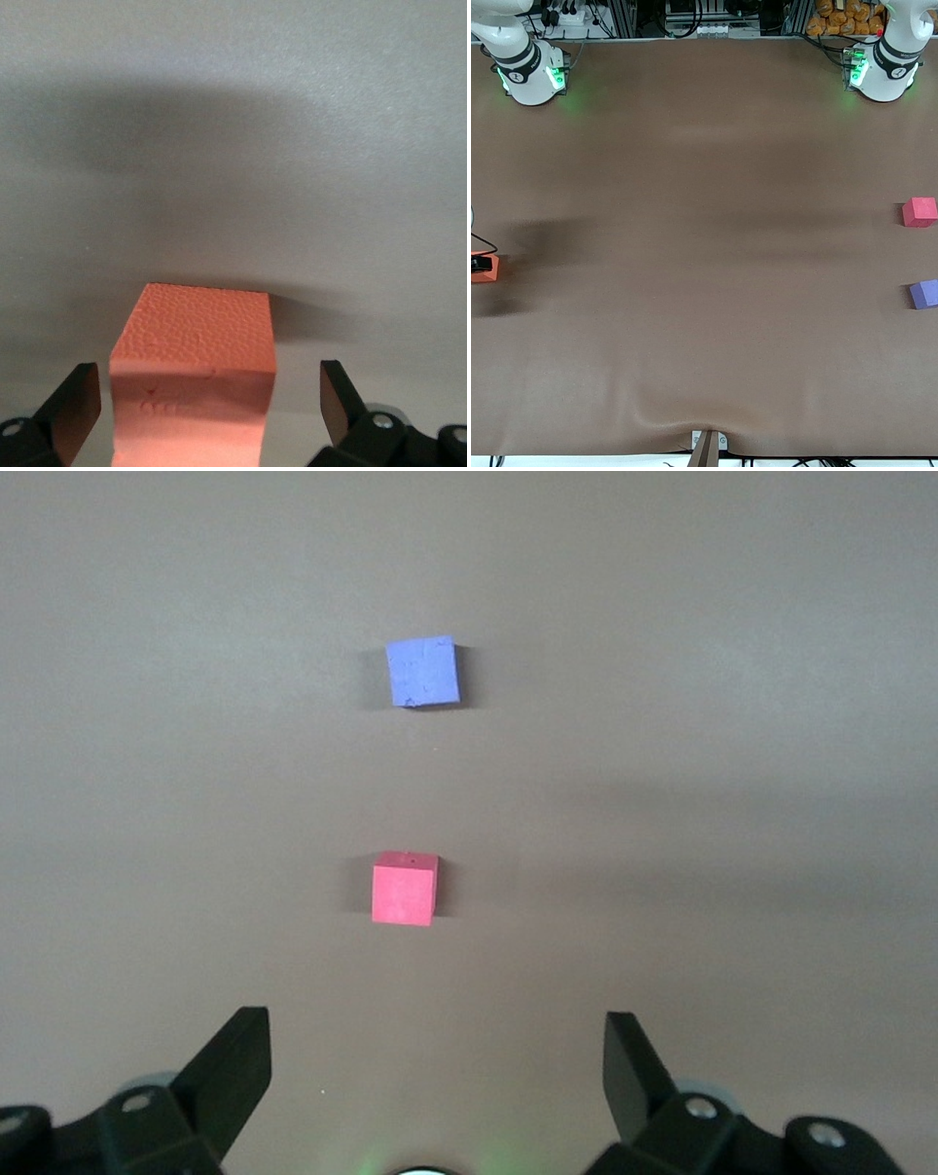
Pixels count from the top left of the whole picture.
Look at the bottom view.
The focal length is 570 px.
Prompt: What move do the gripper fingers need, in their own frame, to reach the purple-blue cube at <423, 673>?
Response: 0.037 metres to the left / 0.175 metres up / 0.379 metres forward.

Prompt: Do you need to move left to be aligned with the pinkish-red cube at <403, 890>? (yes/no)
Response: Yes.

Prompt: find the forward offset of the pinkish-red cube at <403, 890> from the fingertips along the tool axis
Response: 0.401 metres.

